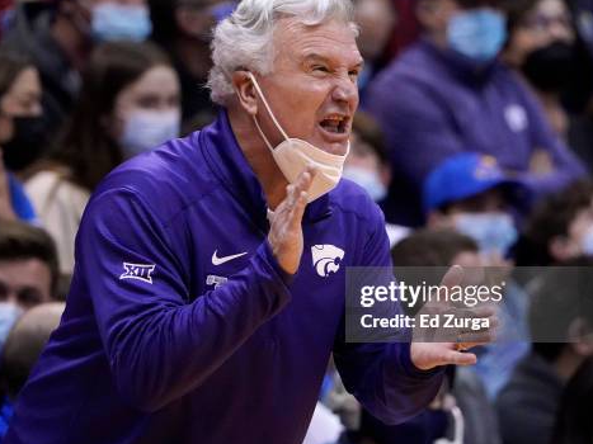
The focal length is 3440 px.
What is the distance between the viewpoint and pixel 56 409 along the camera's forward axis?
739 cm

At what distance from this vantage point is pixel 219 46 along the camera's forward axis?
7701 millimetres

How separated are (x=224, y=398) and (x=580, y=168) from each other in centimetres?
964

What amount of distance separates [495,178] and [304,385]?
7.26 m

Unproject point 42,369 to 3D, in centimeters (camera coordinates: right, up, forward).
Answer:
(-55, -32, 749)

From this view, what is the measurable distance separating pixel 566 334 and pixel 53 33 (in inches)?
243

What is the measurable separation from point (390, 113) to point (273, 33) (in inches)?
319

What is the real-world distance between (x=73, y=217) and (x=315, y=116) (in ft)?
17.2

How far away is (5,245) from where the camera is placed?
1060 cm

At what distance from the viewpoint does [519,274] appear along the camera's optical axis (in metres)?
8.25

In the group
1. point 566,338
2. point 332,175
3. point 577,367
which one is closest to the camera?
point 332,175

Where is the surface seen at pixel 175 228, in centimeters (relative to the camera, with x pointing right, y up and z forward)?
(-25, -1, 720)

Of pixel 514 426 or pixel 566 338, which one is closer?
pixel 566 338

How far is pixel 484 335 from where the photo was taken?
7.16 metres

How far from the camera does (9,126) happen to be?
12.1 m

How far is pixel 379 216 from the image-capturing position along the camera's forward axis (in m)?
8.00

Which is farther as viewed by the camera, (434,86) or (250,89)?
(434,86)

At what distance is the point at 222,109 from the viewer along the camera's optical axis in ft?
25.6

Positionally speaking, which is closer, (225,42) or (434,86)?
(225,42)

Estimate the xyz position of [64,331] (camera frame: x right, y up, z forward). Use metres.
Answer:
(-0.50, -0.24, 7.40)

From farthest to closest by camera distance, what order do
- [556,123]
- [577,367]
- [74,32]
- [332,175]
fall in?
[556,123]
[74,32]
[577,367]
[332,175]

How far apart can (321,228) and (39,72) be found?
6647 mm

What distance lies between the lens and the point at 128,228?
704 centimetres
